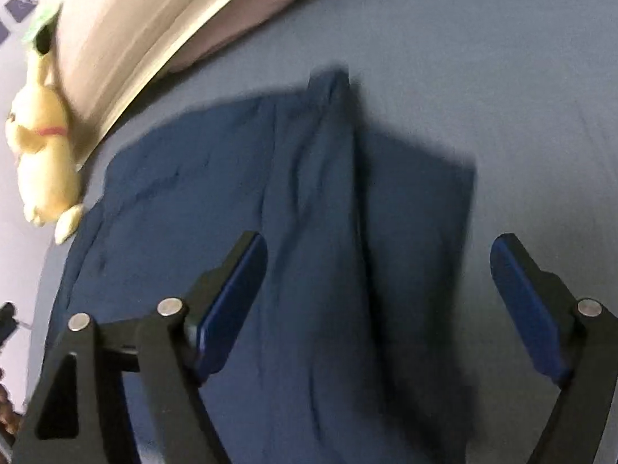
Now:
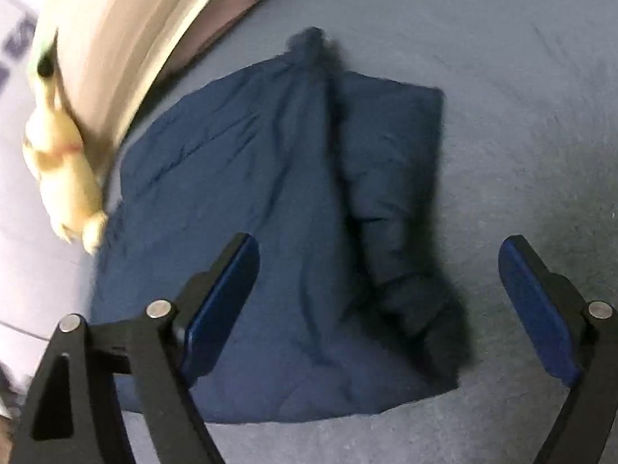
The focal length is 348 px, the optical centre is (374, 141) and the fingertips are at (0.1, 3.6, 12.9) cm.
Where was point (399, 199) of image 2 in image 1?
[422, 275]
